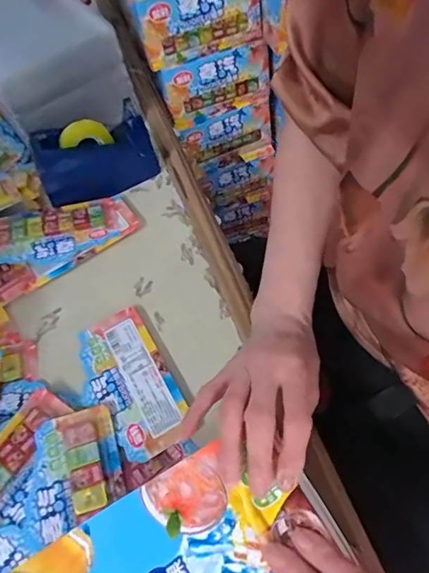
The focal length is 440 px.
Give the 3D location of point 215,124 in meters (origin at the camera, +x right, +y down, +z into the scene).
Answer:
(0.002, -0.242, 0.653)

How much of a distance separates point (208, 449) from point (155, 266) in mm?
248

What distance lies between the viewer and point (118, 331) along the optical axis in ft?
1.470

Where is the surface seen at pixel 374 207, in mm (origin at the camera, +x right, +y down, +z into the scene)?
(92, -45, 246)

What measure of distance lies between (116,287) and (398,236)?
32.6 cm

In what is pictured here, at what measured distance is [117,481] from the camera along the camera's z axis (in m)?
0.376

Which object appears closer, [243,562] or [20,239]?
[243,562]

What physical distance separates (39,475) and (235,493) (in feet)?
0.627

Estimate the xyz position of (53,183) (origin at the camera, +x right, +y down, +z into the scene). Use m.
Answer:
(-0.183, -0.118, 0.514)

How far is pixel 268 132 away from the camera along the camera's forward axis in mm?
705

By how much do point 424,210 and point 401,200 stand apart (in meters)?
0.016

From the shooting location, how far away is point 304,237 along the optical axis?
1.194ft

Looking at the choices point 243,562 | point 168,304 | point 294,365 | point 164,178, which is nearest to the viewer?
point 243,562

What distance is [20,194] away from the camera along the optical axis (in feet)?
1.771

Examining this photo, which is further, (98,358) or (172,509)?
(98,358)

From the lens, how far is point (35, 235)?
0.502 meters

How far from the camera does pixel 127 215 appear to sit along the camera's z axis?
52.2 cm

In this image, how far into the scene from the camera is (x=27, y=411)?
1.323 ft

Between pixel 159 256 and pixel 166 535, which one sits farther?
pixel 159 256

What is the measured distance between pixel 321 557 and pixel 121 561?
0.115 m

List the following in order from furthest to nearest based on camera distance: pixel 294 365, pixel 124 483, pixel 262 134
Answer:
pixel 262 134, pixel 124 483, pixel 294 365

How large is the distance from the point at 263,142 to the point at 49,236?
382 millimetres

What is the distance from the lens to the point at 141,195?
0.553 m
